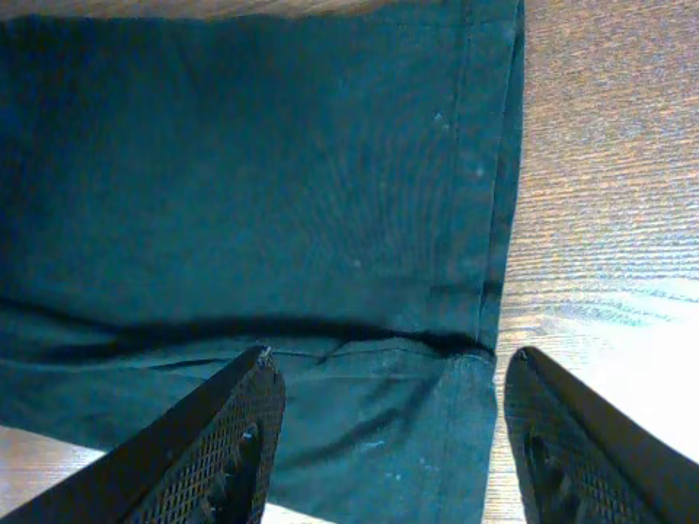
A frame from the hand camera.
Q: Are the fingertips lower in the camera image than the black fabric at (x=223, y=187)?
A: Yes.
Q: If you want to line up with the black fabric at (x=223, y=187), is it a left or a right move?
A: That's left.
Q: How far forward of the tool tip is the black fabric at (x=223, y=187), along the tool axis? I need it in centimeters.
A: Roughly 18.0cm.
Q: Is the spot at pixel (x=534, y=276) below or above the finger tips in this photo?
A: The spot at pixel (x=534, y=276) appears above the finger tips in the photo.
